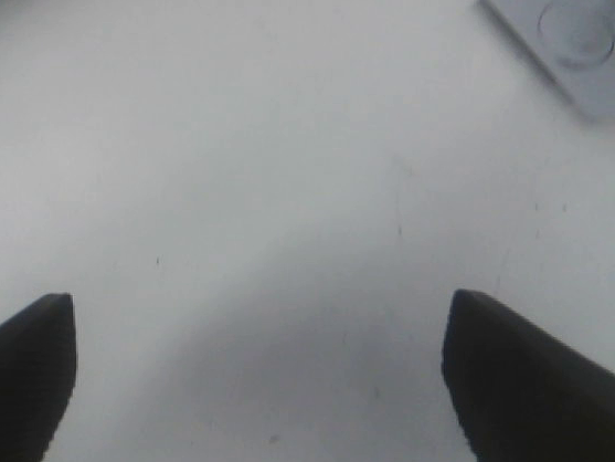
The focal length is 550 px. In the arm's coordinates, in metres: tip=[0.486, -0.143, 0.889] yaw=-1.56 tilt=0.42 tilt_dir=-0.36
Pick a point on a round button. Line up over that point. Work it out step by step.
Round button: pixel (576, 32)
Where the gripper would land: (206, 262)
Error right in the picture ≈ 0.169 m
Error up in the picture ≈ 0.107 m
Picture right, in the arm's axes = (cos(yaw), sin(yaw)) = (cos(-1.56), sin(-1.56)) = (0.011, -1.000)
Picture up, in the arm's axes = (-sin(yaw), cos(yaw)) = (1.000, 0.011)
Move = error right × picture right + error up × picture up = 0.169 × (0.011, -1.000) + 0.107 × (1.000, 0.011) = (0.109, -0.168) m
Target = tip + move = (0.486, -0.143) + (0.109, -0.168) = (0.595, -0.311) m
Distance to move = √(0.109² + (-0.168)²) = 0.200 m
Lined up before moving (within 0.02 m)? 0.200 ≥ 0.02, so no
